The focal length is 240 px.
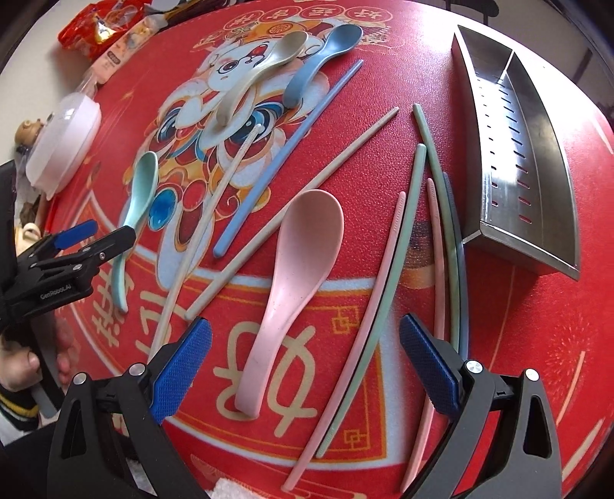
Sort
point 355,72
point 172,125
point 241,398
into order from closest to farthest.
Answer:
1. point 241,398
2. point 355,72
3. point 172,125

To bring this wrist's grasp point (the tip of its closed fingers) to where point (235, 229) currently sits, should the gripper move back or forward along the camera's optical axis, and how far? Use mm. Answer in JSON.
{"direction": "forward", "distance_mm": 26}

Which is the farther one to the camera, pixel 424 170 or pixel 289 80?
pixel 289 80

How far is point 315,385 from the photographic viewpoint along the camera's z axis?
12.9cm

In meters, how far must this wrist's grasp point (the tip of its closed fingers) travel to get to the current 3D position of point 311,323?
0.010

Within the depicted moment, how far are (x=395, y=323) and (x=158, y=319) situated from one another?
172 mm

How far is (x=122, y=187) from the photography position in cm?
20.3

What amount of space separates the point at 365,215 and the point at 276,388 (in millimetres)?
123

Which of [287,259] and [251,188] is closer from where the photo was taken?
[287,259]

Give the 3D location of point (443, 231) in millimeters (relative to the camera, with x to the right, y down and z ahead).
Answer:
(88, -15, 130)

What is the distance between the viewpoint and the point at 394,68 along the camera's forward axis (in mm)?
166

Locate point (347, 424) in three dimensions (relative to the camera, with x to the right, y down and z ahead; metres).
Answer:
(0.028, 0.106, 0.120)

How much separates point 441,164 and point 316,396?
7.01 inches

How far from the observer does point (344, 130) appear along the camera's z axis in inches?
6.29

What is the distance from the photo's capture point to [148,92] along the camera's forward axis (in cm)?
24.7

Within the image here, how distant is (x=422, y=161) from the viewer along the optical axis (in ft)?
0.449

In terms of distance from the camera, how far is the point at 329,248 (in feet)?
0.420

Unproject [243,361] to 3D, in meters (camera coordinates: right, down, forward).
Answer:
(-0.038, 0.070, 0.141)

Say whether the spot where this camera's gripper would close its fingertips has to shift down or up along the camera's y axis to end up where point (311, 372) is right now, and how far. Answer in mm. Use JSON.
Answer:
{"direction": "down", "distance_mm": 35}

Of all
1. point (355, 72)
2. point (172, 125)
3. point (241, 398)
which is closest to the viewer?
point (241, 398)

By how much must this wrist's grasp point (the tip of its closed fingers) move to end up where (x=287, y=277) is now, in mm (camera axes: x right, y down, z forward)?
(-10, -24, 5)

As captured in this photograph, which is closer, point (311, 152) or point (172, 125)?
point (311, 152)

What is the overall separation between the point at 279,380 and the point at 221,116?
0.702 feet

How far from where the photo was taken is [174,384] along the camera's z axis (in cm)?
7.0

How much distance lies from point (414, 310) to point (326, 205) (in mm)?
80

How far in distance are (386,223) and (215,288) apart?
0.118 metres

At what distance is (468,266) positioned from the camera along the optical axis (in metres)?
0.124
